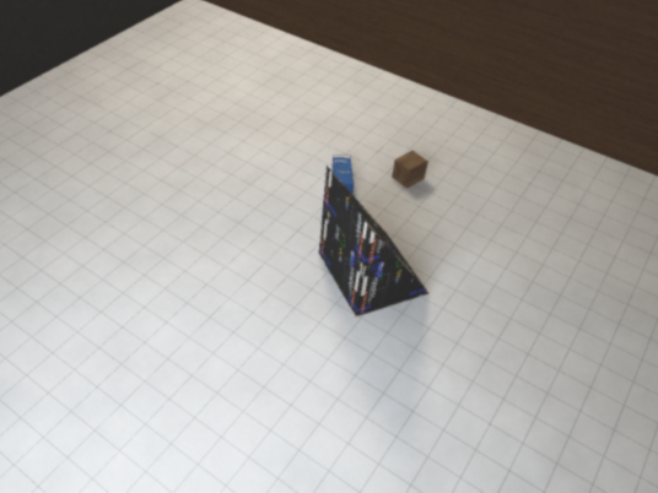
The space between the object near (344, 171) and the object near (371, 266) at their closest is 6.9 centimetres.
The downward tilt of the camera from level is 47°.
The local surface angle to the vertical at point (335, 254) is 0°.
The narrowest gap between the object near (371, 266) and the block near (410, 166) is 7.9 centimetres.
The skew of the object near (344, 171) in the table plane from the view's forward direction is 8°.
